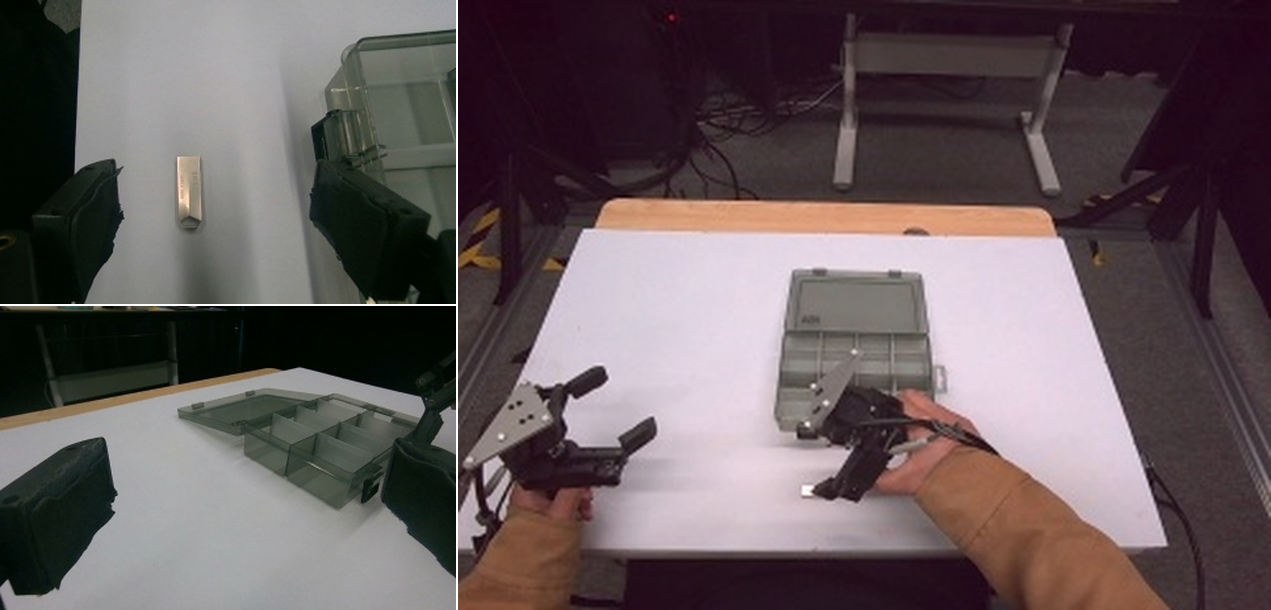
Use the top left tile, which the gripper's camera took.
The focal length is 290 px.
how long is the small silver metal USB stick located at (189,192)
A rough figure will do.
Answer:
4 centimeters
Can you tell how far the small silver metal USB stick located at (189,192) is from the camera? A rough figure will do.
Answer:
15 centimeters
